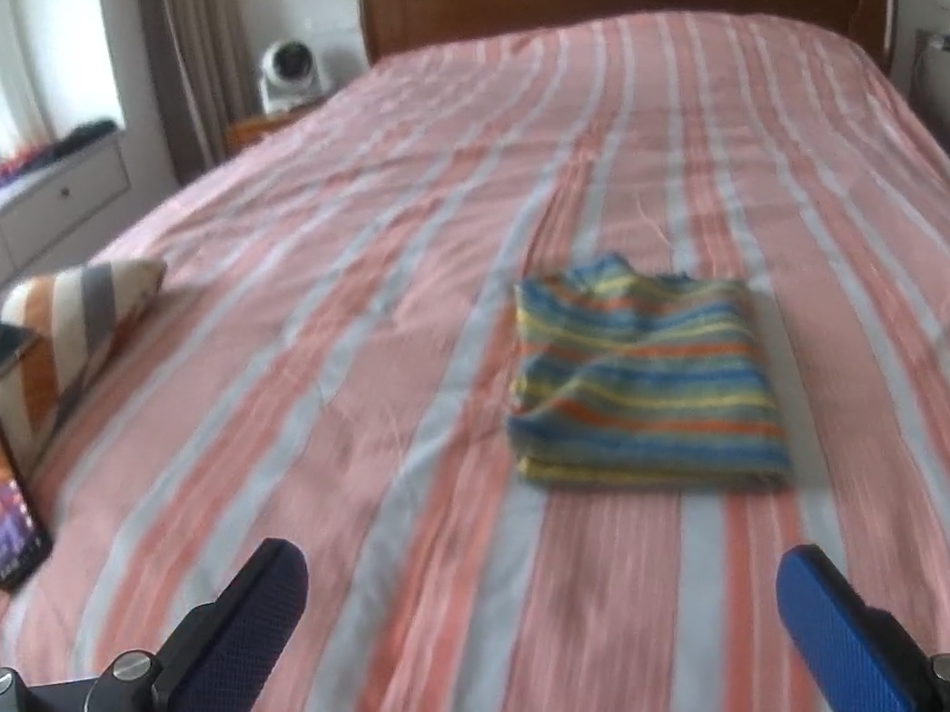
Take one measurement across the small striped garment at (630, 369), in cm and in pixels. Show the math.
Real size ≈ 17.6 cm
Endpoints: (520, 368), (765, 372)
Size in the image = √((765 - 520)² + (372 - 368)²) = 245 px
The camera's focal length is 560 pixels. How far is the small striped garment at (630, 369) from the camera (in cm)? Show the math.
Depth = focal length × real size / size in the image = 560 × 17.6 / 245 = 40.2 cm
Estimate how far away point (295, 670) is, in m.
0.250
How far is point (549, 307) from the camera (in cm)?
46.3
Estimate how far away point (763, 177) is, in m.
0.778
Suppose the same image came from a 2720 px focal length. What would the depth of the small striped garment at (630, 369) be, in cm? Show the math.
Depth = focal length × real size / size in the image = 2720 × 17.6 / 245 = 195.4 cm
